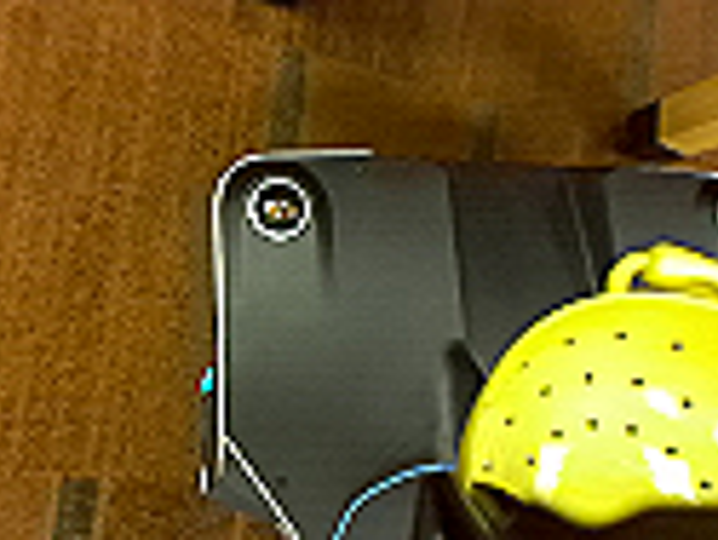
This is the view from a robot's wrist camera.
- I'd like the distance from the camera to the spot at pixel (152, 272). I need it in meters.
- 0.695 m
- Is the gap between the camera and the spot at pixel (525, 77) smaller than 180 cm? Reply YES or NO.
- YES
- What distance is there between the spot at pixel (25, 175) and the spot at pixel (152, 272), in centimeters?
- 19.5 cm
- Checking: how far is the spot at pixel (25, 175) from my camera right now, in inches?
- 26.0 in
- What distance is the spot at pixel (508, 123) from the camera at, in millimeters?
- 866 mm
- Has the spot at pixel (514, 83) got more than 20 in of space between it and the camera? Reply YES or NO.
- YES
